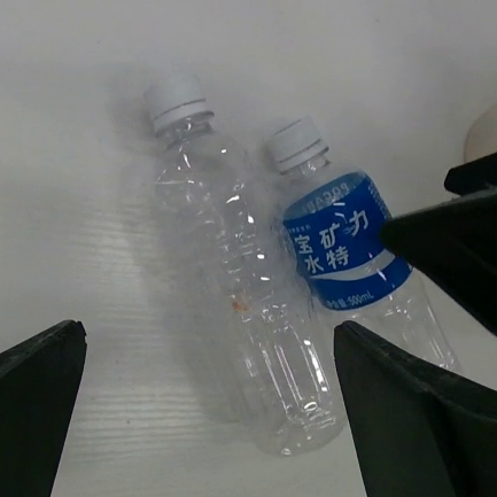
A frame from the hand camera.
Input: How long does the bottle located at (225,249) measure from end to end? Roughly is fine. Don't use digits.
Output: Twenty-five centimetres.
